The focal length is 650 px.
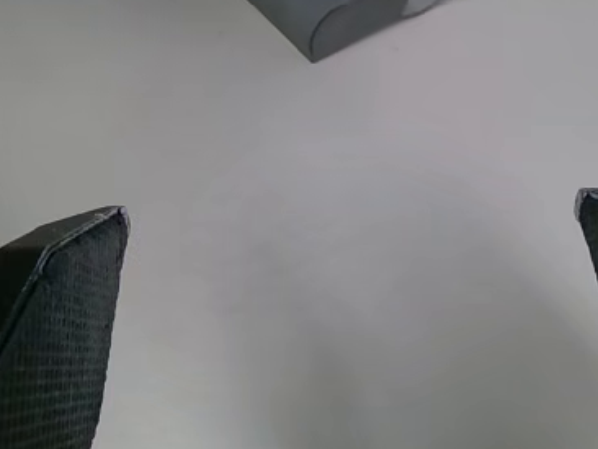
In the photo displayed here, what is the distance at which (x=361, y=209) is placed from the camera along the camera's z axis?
0.785 ft

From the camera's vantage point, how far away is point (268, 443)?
0.627ft

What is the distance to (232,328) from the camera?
20.7 cm

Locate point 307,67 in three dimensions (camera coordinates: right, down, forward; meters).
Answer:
(0.004, -0.068, 0.277)

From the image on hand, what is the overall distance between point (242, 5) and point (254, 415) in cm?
18.5

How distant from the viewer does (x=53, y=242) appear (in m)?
0.076

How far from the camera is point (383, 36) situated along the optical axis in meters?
0.295

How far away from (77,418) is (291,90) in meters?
0.207

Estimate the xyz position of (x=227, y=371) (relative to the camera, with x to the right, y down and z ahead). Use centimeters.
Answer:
(-2.2, 4.4, 20.0)

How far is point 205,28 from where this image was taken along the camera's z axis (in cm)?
28.0

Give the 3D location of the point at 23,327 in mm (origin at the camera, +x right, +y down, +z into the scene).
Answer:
(-27, 10, 65)

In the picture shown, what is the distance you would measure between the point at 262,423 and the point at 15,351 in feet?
0.456

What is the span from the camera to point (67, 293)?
0.077 m

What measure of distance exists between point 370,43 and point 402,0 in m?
0.026

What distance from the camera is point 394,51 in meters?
0.292

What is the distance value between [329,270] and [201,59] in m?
0.109

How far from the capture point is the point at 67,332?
0.076 m

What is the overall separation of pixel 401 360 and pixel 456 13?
18.6 cm
